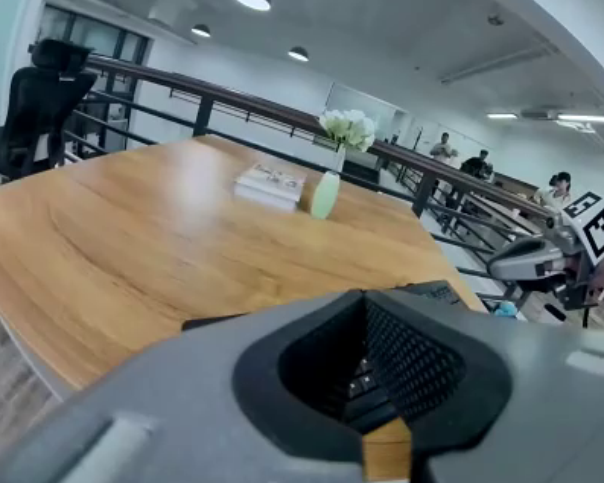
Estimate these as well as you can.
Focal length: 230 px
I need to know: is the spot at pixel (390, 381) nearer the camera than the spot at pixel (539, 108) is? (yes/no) yes
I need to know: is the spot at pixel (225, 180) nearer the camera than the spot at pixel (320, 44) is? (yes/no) yes
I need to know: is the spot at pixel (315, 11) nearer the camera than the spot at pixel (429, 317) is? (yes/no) no
